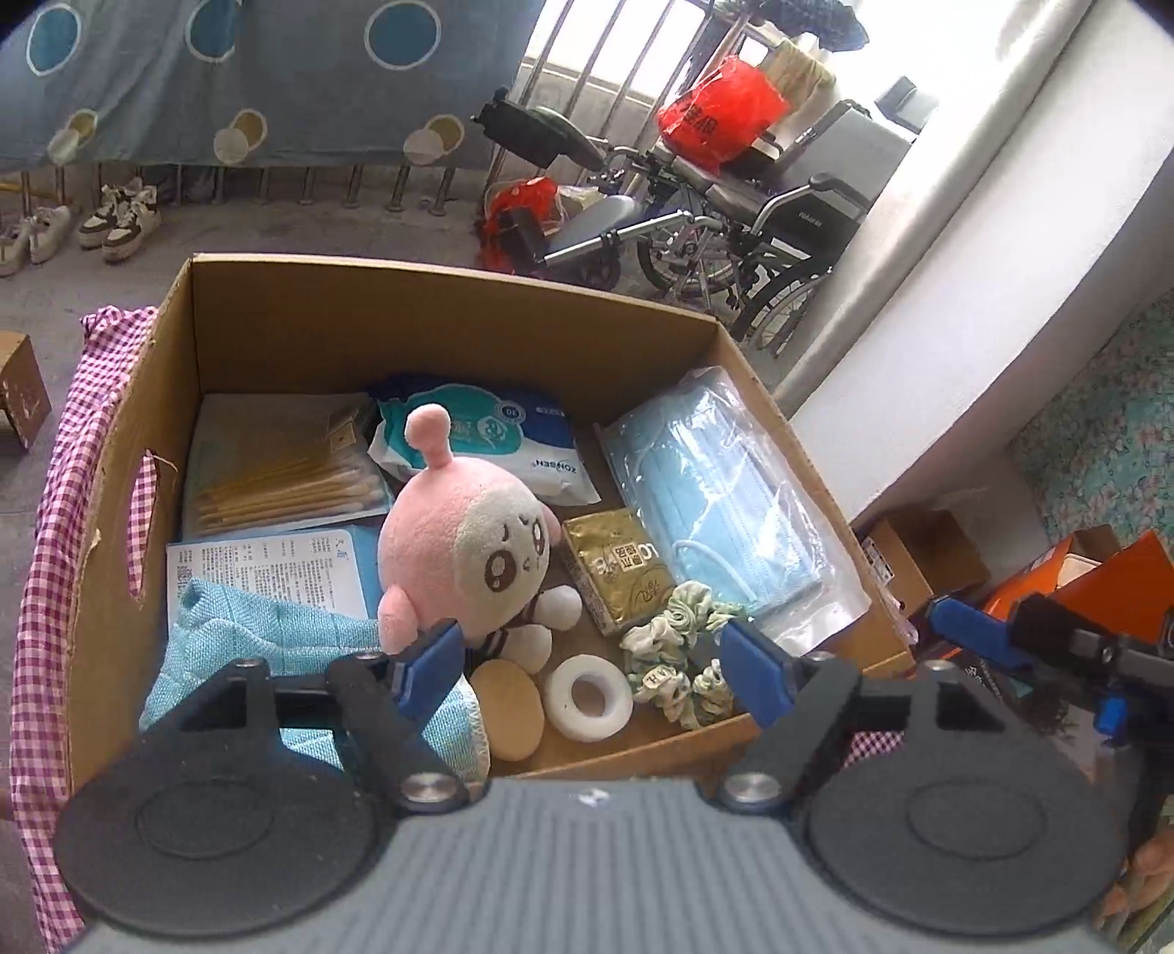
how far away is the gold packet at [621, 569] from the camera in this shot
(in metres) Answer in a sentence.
Along the camera's viewing axis, the gold packet at [621, 569] is 0.330 m out.
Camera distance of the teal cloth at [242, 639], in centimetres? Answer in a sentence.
In this image, the depth of the teal cloth at [242, 639] is roughly 20.0 cm.
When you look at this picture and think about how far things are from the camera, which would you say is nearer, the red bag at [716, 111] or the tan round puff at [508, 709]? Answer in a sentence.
Comparing the red bag at [716, 111] with the tan round puff at [508, 709], the nearer to the camera is the tan round puff.
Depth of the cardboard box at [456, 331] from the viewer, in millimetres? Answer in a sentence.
The camera is separated from the cardboard box at [456, 331] by 334 mm.
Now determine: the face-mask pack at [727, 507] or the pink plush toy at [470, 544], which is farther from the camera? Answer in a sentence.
Comparing how far the face-mask pack at [727, 507] and the pink plush toy at [470, 544] are from the camera, the farther is the face-mask pack.
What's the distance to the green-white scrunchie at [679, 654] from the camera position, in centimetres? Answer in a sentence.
In camera coordinates, the green-white scrunchie at [679, 654] has a depth of 30.9 cm.
